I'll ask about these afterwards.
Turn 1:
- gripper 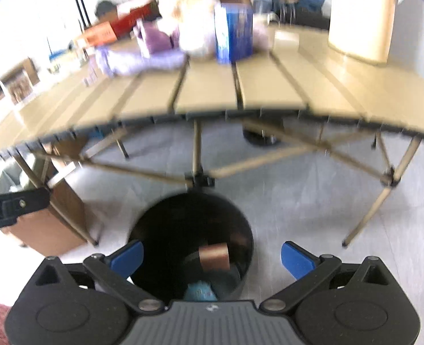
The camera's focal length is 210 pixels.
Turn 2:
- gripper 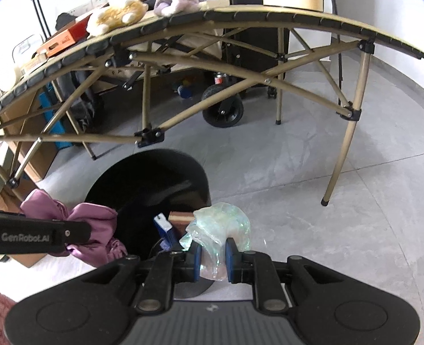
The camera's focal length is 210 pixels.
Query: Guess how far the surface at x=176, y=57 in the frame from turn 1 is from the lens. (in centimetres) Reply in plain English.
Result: The surface at x=176, y=57 in the frame from turn 1 appears at a camera distance of 24.6 centimeters.
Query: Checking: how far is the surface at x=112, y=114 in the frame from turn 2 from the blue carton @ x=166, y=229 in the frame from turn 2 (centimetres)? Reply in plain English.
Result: A string stretched from the surface at x=112, y=114 in the frame from turn 2 to the blue carton @ x=166, y=229 in the frame from turn 2 would measure 97.9 centimeters.
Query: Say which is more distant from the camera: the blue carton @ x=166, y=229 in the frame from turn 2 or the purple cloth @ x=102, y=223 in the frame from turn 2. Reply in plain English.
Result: Checking the blue carton @ x=166, y=229 in the frame from turn 2 against the purple cloth @ x=102, y=223 in the frame from turn 2, the farther from the camera turns out to be the blue carton.
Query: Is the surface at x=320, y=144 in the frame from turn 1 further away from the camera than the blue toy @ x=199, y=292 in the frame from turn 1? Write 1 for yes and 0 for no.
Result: 0
